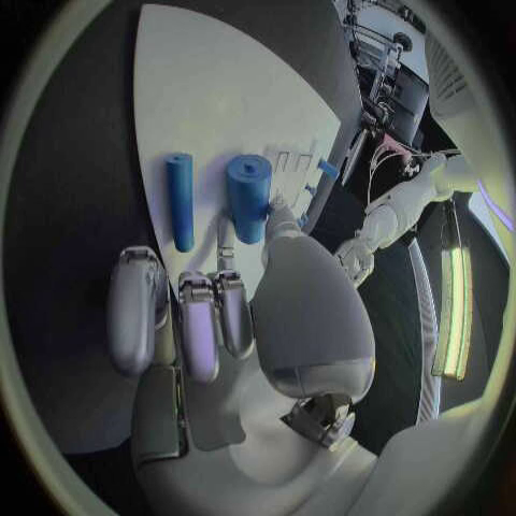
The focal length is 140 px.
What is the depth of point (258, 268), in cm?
27.9
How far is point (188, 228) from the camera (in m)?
0.09
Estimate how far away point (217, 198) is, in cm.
11.2
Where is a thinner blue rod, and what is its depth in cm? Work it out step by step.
Position in the image: (180, 199)
Edge pixels: (178, 154), (178, 251)
Size in the image = 251 - 154 = 97 px
Actual size ≈ 5.0 cm
Depth = focal length * actual size / size in the image = 140 * 5.0 / 97 = 7.2 cm
